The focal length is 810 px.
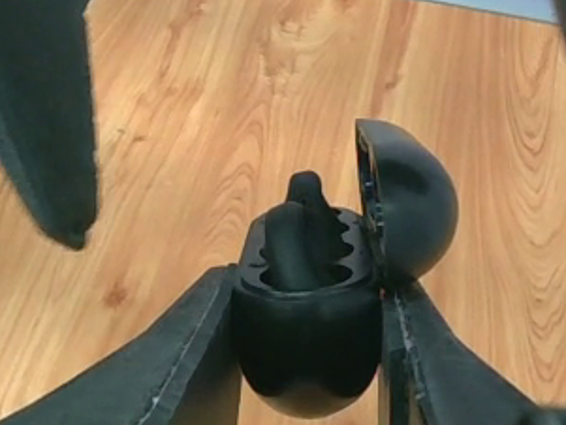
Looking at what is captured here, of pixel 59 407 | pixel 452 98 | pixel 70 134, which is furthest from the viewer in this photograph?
pixel 452 98

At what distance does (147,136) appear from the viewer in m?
0.589

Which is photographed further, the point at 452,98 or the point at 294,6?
the point at 294,6

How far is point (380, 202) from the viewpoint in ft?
0.404

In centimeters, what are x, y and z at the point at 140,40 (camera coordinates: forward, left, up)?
(65.2, 11.3, 13.8)

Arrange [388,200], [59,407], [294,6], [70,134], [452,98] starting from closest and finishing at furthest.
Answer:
[59,407]
[388,200]
[70,134]
[452,98]
[294,6]

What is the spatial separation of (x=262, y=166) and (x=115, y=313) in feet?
0.491

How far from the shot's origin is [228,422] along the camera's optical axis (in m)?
0.132

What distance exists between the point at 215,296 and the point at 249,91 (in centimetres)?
50.7

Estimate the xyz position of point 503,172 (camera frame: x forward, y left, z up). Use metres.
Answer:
(0.584, -0.162, 0.030)

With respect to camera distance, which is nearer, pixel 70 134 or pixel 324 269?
pixel 324 269

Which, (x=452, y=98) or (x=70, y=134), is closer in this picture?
(x=70, y=134)

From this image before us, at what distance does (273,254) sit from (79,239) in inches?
1.43

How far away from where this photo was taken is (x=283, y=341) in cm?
12.0

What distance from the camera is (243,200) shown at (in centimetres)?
55.7

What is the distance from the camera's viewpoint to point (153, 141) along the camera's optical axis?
58.6cm

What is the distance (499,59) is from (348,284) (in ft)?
1.911

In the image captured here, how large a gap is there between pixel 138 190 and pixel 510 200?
26.1 centimetres

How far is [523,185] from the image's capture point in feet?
1.890

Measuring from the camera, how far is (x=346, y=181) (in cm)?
57.2

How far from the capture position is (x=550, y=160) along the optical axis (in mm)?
593

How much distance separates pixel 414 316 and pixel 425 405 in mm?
31

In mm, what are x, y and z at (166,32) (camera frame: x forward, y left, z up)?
(660, 93, 146)
